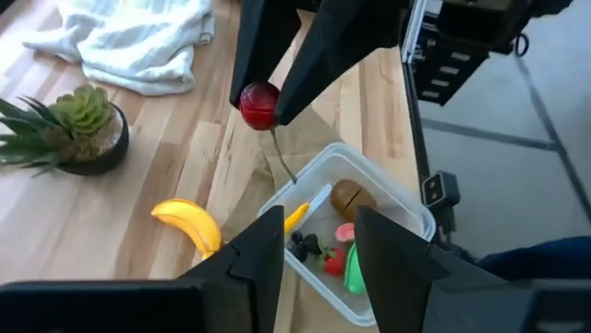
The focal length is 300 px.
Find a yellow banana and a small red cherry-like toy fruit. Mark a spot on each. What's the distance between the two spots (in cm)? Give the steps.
Yellow banana: pixel (177, 212), depth ≈ 36.1 cm
Small red cherry-like toy fruit: pixel (259, 96), depth ≈ 14.4 cm
Gap across the image ≈ 15.4 cm
Depth gap = 36.1 - 14.4 = 21.7 cm
Straight-line distance = √(gap across the image² + depth gap²) = √(15.4² + 21.7²) = 26.6 cm
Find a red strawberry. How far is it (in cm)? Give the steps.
Location: (335, 258)
Edge pixels: (332, 274), (335, 248)
Size in pixels = √((335 - 332)² + (274 - 248)²) = 26 px
Physical size ≈ 3.2 cm
Depth = focal length · physical size / size in pixels = 300 · 3.2 / 26 = 36.9 cm
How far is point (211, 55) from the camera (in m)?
0.544
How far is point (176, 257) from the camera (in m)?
0.363
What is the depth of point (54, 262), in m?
0.336
